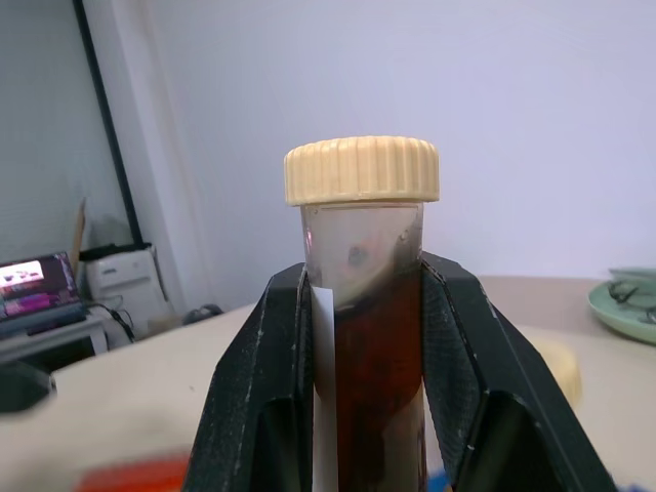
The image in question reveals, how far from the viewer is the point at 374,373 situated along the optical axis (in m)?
0.08

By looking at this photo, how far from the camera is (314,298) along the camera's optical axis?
8.1 cm

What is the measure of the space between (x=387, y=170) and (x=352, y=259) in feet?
0.06

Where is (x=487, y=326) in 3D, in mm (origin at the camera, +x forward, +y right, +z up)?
(65, 26, -13)

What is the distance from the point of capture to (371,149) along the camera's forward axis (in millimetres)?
72

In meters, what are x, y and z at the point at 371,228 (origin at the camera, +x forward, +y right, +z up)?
(0.075, 0.009, 0.003)

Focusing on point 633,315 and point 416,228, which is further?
point 633,315

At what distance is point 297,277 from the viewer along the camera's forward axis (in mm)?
83

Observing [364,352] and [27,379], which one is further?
[27,379]

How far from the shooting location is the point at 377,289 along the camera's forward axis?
76mm

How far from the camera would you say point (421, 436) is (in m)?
0.09

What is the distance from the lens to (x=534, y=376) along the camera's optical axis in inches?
2.30

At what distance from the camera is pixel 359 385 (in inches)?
3.09

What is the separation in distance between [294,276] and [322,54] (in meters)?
0.84

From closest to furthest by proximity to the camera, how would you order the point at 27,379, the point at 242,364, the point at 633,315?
1. the point at 242,364
2. the point at 27,379
3. the point at 633,315

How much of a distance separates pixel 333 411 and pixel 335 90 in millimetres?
814

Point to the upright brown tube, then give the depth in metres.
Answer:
(366, 339), 0.077 metres

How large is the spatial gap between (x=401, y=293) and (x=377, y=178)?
0.02 metres
